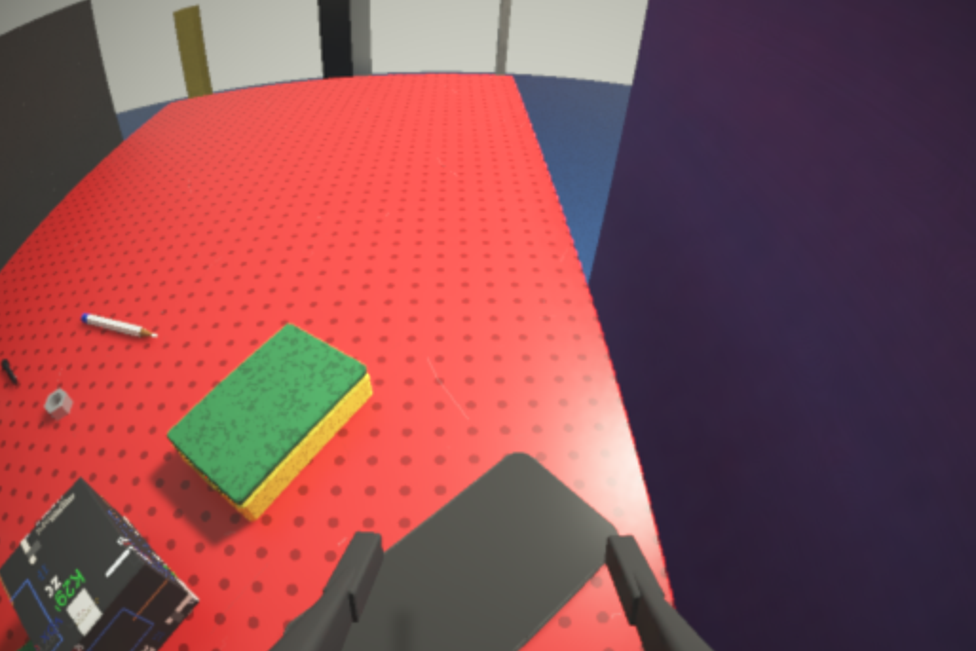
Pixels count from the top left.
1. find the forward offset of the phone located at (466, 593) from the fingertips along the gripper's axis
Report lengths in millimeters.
37 mm or so.
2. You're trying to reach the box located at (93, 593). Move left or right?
Left, judging by the image.
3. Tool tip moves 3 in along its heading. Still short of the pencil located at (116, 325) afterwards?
Yes
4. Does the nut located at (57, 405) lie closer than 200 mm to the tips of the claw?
No
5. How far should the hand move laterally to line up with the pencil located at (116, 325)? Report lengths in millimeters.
Something like 296 mm left.
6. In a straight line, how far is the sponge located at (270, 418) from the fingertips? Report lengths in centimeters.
Estimated at 14.8 cm.
